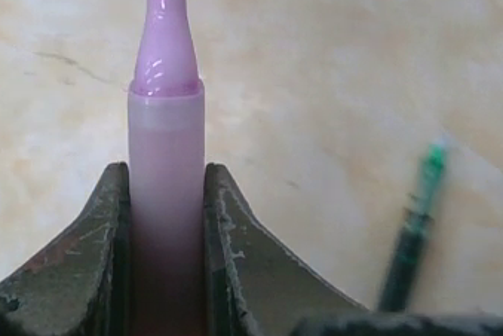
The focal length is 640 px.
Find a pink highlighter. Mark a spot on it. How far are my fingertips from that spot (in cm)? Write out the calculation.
Where the fingertips would meet: at (174, 178), depth ~ 14.9 cm
Pink highlighter: at (166, 88), depth ~ 11.2 cm
Forward = object depth - fingertip depth = 11.2 - 14.9 = -3.7 cm
Right of the fingertips ~ 0.0 cm
Down from the fingertips ~ -2.1 cm
Straight-line distance = sqrt(forward**2 + right**2 + down**2) = sqrt((-3.7)**2 + 0.0**2 + (-2.1)**2) = 4.3 cm
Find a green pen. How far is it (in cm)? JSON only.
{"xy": [398, 284], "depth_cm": 21.5}
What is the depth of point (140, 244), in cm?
11.7
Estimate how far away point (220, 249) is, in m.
0.094
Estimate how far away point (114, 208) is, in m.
0.111
